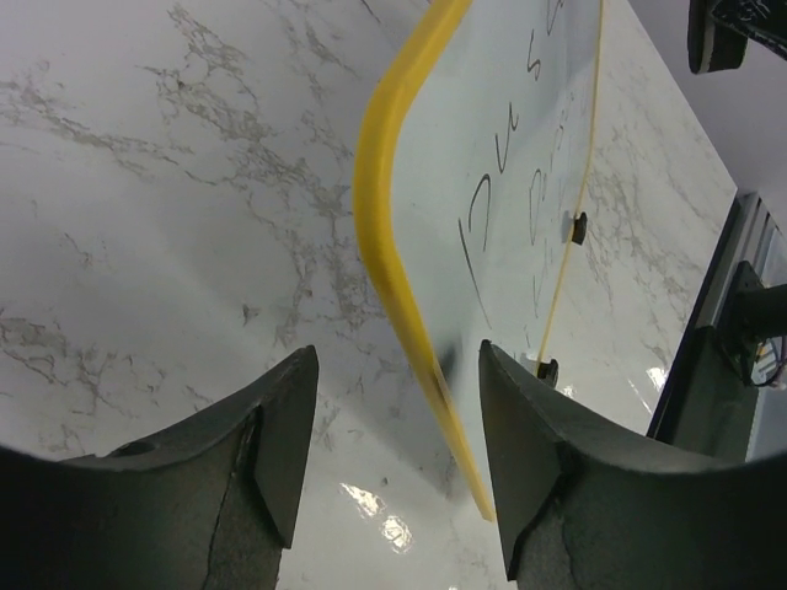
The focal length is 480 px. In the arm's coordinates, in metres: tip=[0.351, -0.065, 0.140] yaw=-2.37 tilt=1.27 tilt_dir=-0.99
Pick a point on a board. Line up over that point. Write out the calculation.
Board: at (476, 140)
Where the gripper would land: (395, 356)
Error right in the image ≈ 0.006 m
Error up in the image ≈ 0.058 m
Image right, in the arm's axes = (cos(yaw), sin(yaw)) = (cos(-2.37), sin(-2.37)) = (-0.717, -0.697)
Image up, in the arm's axes = (-sin(yaw), cos(yaw)) = (0.697, -0.717)
Move = error right · image right + error up · image up = 0.006 · (-0.717, -0.697) + 0.058 · (0.697, -0.717) = (0.036, -0.046) m
New position = tip + move = (0.351, -0.065) + (0.036, -0.046) = (0.387, -0.111) m
Length of the move = √(0.036² + (-0.046)²) = 0.058 m
Already lined up (within 0.02 m)? 0.058 ≥ 0.02, so no
